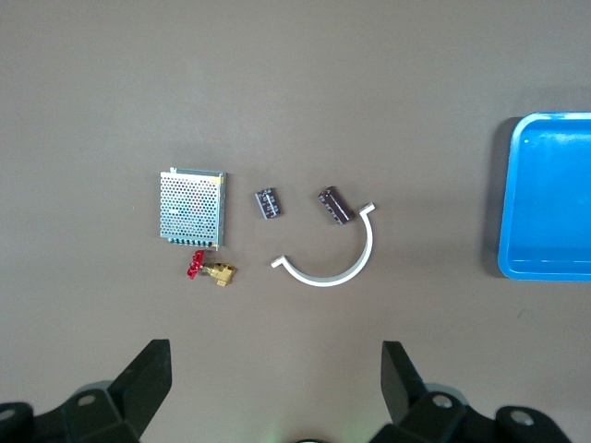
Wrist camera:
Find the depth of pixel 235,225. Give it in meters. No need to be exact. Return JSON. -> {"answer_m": 0.62}
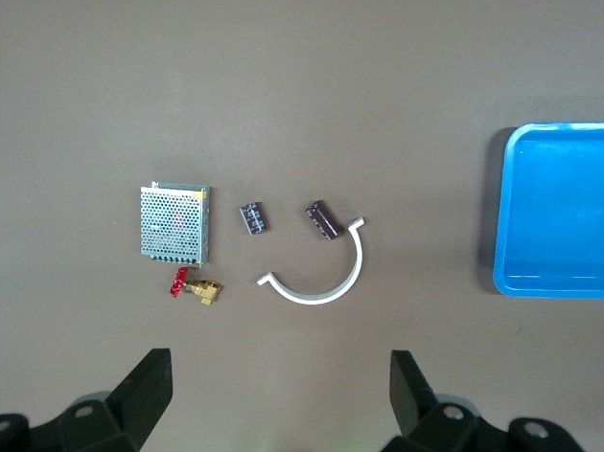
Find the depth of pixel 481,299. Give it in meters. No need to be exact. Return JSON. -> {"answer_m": 0.61}
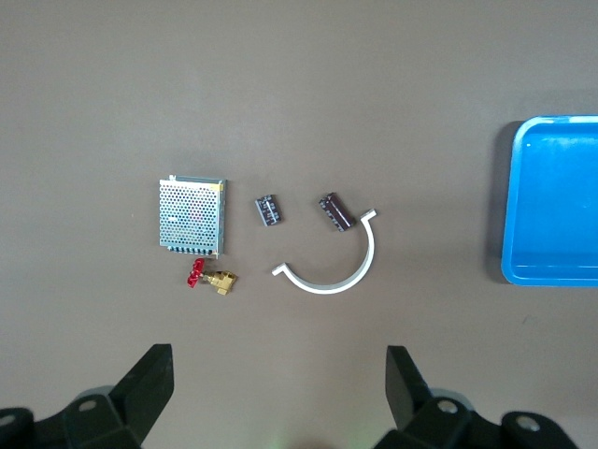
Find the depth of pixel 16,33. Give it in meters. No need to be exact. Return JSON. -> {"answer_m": 0.59}
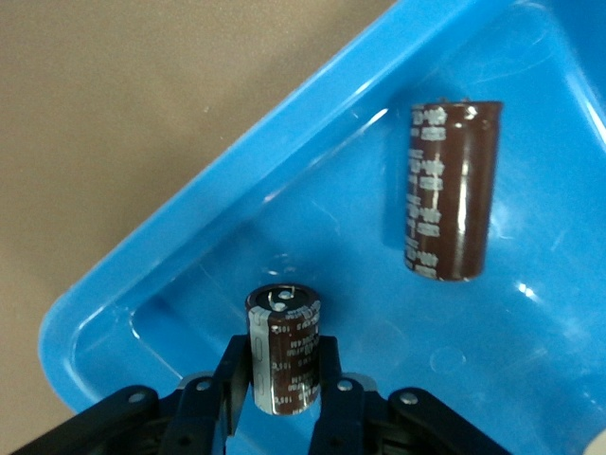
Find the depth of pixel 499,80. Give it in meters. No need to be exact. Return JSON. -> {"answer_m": 0.14}
